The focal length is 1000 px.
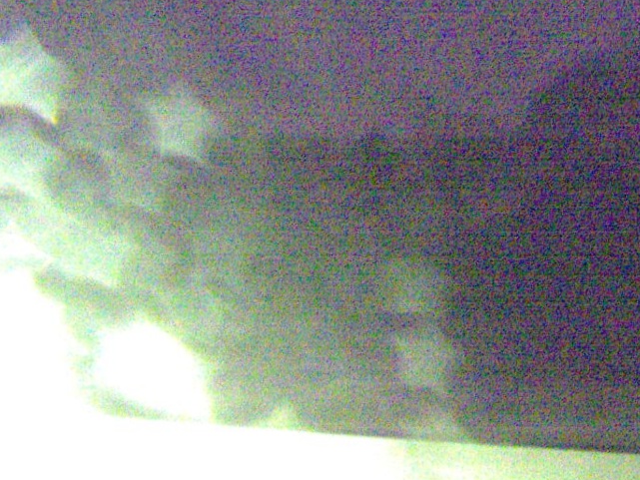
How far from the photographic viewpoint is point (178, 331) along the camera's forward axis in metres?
64.9

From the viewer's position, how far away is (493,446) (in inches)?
252

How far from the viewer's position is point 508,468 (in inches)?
249

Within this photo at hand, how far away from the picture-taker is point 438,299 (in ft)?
158

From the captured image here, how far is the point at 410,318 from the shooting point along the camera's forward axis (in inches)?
1937

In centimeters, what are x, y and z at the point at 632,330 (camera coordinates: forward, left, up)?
(3665, -1190, -331)

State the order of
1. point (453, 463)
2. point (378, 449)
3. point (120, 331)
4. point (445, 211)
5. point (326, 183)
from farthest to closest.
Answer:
point (120, 331) → point (326, 183) → point (445, 211) → point (378, 449) → point (453, 463)

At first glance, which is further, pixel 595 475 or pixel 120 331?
pixel 120 331

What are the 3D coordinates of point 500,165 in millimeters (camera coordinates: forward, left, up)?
(42737, -7821, 3145)

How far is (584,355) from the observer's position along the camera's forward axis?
123 ft

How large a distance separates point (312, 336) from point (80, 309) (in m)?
23.7

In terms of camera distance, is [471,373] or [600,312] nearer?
[600,312]

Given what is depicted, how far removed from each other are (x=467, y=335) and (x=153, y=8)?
42.7m

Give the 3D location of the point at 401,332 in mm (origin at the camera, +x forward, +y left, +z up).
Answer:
(47433, -3945, -4329)

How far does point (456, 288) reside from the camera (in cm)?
5475

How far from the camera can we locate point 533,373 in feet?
127

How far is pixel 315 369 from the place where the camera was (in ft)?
165

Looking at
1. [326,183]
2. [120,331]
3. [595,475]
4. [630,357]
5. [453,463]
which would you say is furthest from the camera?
[120,331]

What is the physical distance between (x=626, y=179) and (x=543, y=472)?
59.3 meters

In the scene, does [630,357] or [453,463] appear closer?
[453,463]

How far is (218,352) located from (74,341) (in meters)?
15.9

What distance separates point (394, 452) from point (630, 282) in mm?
34222

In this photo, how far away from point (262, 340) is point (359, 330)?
9.29 m
